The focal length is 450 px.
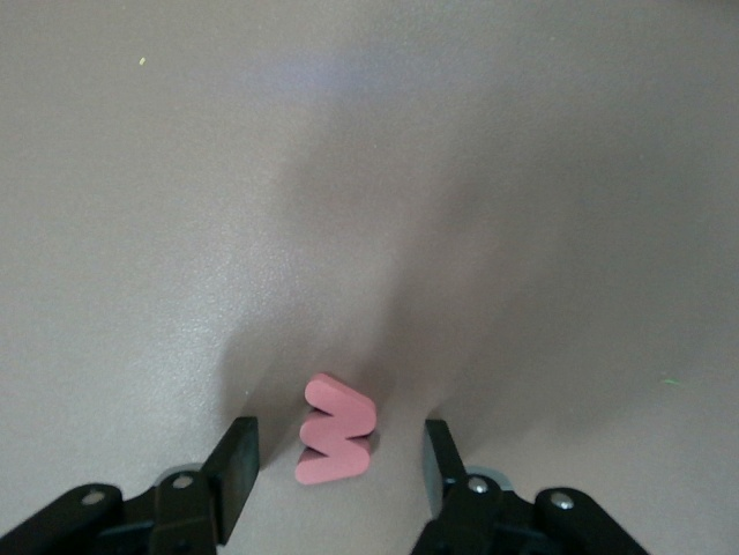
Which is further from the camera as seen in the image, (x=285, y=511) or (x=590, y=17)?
(x=285, y=511)

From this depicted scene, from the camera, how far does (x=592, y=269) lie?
0.145 metres

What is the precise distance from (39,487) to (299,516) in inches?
3.68

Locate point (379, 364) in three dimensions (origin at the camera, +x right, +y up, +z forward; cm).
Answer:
(0.2, -2.9, 15.0)

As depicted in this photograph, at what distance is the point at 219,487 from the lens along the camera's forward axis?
0.120 m

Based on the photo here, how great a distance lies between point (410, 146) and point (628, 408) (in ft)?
0.375

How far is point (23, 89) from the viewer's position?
14.2 centimetres

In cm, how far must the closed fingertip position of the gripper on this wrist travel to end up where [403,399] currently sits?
3.1

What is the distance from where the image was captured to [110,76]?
0.463 feet

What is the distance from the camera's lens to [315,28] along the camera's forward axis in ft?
0.454

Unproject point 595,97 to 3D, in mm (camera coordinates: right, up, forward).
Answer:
(70, 57, 139)

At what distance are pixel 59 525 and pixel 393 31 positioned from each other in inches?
6.17

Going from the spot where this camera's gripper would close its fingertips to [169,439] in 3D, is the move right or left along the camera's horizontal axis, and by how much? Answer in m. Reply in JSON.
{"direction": "left", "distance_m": 0.060}

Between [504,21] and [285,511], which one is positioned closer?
[504,21]

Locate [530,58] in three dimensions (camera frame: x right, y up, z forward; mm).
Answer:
(49, 69, 138)

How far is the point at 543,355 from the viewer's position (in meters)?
0.149

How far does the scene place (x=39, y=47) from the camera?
0.141m

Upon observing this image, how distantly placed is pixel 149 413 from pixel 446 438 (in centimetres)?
10.1

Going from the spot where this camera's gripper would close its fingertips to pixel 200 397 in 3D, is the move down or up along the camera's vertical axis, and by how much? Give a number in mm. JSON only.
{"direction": "up", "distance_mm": 19}

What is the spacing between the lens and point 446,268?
0.479 feet

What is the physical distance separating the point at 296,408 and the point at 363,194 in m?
0.075

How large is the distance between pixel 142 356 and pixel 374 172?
100mm

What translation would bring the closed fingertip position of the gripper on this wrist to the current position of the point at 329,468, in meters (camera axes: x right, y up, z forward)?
(-0.003, -0.003, -0.017)

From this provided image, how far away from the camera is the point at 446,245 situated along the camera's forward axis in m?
0.145
